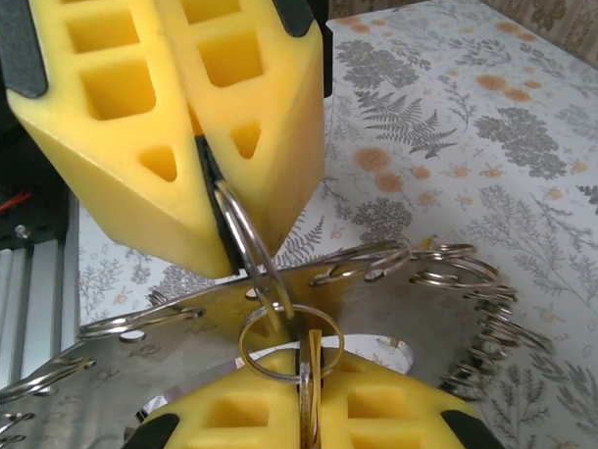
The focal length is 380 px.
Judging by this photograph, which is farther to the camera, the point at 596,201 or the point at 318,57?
the point at 596,201

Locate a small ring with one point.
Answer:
[281,343]

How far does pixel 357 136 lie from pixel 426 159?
87 mm

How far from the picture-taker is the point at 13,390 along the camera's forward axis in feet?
0.291

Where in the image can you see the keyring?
[246,245]

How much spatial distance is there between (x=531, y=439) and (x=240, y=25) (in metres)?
0.310

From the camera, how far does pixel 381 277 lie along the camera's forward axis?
0.281 ft

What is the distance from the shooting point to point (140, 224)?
64mm

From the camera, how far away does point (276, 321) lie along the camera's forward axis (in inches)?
3.22

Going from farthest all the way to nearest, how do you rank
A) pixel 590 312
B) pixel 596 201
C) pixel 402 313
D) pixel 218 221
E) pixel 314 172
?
pixel 596 201, pixel 590 312, pixel 402 313, pixel 314 172, pixel 218 221

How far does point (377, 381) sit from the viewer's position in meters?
0.072

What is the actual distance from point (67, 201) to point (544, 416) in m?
0.477

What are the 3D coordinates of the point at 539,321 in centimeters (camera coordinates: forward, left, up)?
(30.6, -19.6, -7.9)

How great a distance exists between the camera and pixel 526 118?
1.546ft

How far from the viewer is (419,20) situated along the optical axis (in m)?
0.656

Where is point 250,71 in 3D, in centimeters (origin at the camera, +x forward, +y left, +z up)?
(6.9, 0.9, 2.8)

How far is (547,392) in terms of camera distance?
10.72 inches

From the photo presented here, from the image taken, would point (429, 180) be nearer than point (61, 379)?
No

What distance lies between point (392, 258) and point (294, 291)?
0.073 feet
